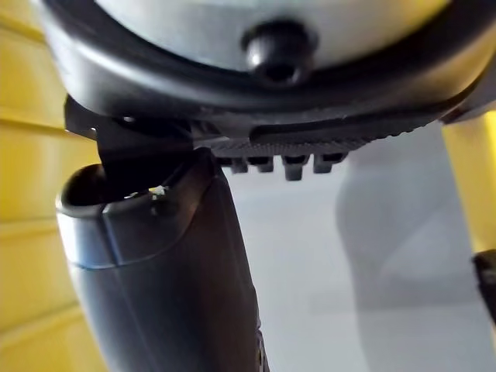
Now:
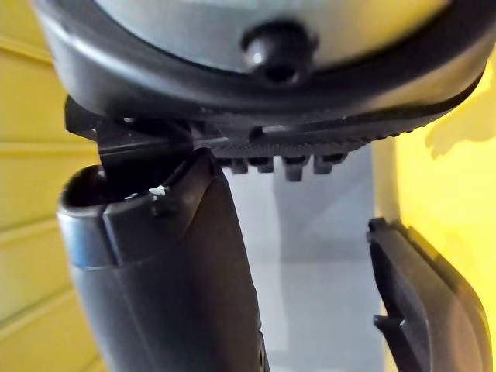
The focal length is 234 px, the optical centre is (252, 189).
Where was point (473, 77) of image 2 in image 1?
on the gripper
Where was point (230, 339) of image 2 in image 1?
on the gripper
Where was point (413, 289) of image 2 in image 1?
out of view
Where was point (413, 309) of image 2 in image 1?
out of view
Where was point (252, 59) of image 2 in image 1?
moved
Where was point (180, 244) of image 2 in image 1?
on the gripper
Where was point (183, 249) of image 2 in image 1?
on the gripper
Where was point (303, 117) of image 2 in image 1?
on the gripper
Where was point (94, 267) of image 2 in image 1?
on the gripper
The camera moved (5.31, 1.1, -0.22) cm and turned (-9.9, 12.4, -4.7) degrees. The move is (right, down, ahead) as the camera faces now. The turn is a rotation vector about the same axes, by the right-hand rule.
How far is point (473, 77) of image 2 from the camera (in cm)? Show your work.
Same point in image 1: it moves with the camera, so can't triangulate
Estimated depth: about 6.4 cm
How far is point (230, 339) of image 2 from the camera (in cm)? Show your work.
Same point in image 1: it moves with the camera, so can't triangulate
Estimated depth: about 7.6 cm
